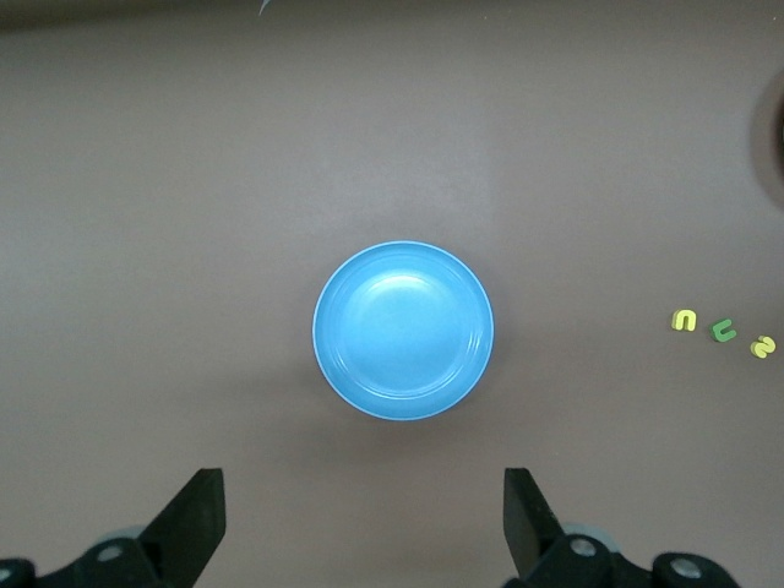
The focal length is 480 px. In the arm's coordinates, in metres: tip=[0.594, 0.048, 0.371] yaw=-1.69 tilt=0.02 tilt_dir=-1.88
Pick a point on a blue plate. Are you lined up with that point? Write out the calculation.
Blue plate: pixel (404, 315)
Spot straight below the gripper: (381, 324)
Gap right in the picture ~ 0.026 m
Gap up in the picture ~ 0.009 m
Picture right, in the arm's axes = (cos(yaw), sin(yaw)) = (cos(-1.69), sin(-1.69)) = (-0.119, -0.993)
Picture up, in the arm's axes = (-sin(yaw), cos(yaw)) = (0.993, -0.119)
Move = gap right * picture right + gap up * picture up = 0.026 * (-0.119, -0.993) + 0.009 * (0.993, -0.119) = (0.006, -0.027) m
New position = tip + move = (0.594, 0.048) + (0.006, -0.027) = (0.600, 0.021) m
Length of the move = sqrt(0.006**2 + (-0.027)**2) = 0.028 m
Lined up (within 0.02 m)? 0.028 >= 0.02, so no
